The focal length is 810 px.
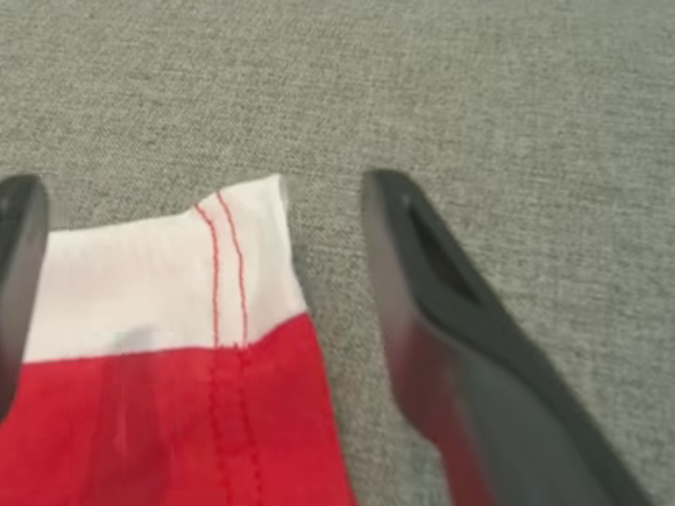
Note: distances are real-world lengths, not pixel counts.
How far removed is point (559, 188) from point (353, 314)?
0.047m

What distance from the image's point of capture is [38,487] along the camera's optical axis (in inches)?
4.84

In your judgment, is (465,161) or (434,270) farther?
(465,161)

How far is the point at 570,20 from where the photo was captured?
0.191 metres

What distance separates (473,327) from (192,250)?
0.069 meters

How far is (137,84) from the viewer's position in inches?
7.07

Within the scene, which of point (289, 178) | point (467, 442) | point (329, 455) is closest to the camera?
point (467, 442)

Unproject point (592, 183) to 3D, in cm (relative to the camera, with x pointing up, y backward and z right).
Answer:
(1.4, -16.1, 4.6)

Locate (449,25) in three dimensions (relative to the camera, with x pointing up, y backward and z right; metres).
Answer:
(0.053, -0.191, 0.026)

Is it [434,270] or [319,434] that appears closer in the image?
[434,270]

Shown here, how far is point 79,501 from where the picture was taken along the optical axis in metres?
0.122

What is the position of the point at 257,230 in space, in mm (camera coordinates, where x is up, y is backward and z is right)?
(4, -144, -14)

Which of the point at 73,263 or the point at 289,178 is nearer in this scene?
the point at 73,263

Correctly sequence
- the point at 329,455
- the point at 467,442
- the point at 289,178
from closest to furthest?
the point at 467,442, the point at 329,455, the point at 289,178

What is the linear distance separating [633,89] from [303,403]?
9.8 centimetres

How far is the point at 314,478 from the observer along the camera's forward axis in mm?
123

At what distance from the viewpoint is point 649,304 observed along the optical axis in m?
0.147

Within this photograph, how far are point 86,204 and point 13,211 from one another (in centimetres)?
6.8

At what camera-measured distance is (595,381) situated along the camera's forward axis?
0.139 meters

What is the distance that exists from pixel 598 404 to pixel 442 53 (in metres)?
0.083

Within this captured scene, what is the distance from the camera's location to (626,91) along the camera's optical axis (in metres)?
0.175

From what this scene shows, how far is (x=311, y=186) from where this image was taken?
161mm
